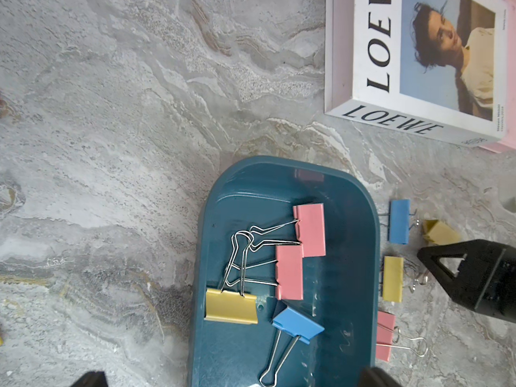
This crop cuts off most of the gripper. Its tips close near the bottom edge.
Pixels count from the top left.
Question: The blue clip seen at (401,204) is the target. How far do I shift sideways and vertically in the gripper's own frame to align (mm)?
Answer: The sideways and vertical offset from the gripper's axis to the blue clip seen at (401,204) is 205 mm right and 34 mm down.

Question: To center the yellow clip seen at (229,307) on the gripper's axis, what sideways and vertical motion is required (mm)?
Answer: Move the gripper 2 mm left and 80 mm down.

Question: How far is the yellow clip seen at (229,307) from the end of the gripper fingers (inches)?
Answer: Estimated at 5.7 in.

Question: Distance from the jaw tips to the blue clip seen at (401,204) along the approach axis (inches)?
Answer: 9.3 in or so.

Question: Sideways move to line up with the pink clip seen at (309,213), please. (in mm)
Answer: It's 76 mm right.

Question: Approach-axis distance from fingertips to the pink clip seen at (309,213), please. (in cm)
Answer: 18.0 cm more.

